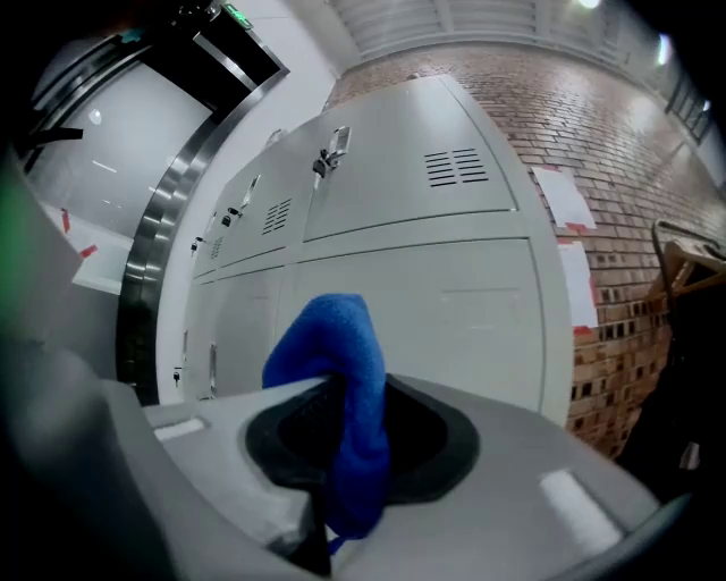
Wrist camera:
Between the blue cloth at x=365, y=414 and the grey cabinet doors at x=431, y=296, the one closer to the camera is the blue cloth.
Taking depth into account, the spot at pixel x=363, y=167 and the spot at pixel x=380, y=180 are 1.9 in apart.
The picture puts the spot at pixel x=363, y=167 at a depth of 8.7 in.
